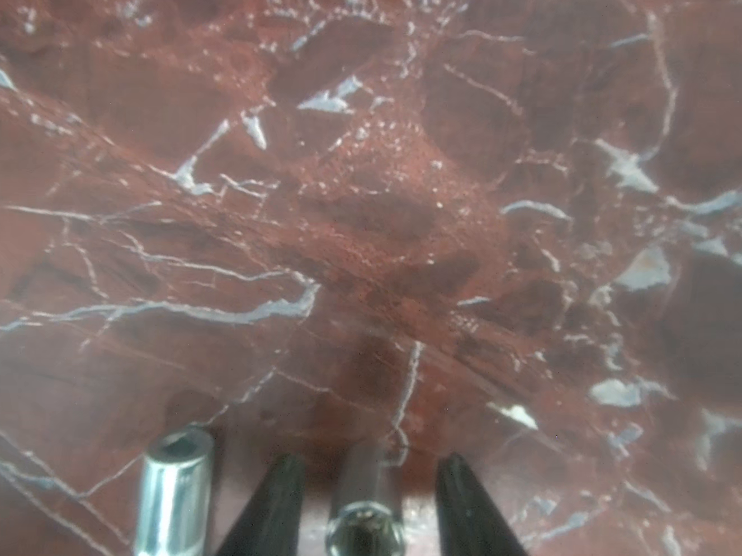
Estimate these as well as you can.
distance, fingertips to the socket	14 millimeters
